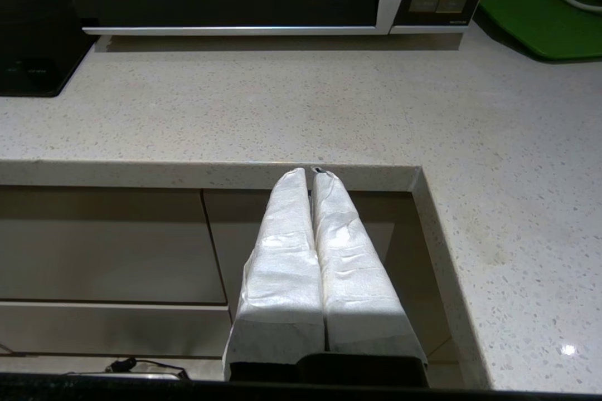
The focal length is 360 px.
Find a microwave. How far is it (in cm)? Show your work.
Pixel: (112, 17)
Opposite edges: (80, 17), (471, 17)
Apparent span = 471 - 80 = 391 px
Real span ~ 48.0 cm
Depth = focal length * real span / apparent span = 360 * 48.0 / 391 = 44.2 cm
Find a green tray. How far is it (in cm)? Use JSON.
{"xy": [563, 32], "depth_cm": 46.3}
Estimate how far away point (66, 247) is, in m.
0.496
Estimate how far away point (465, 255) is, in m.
0.280
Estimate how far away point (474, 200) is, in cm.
31.2
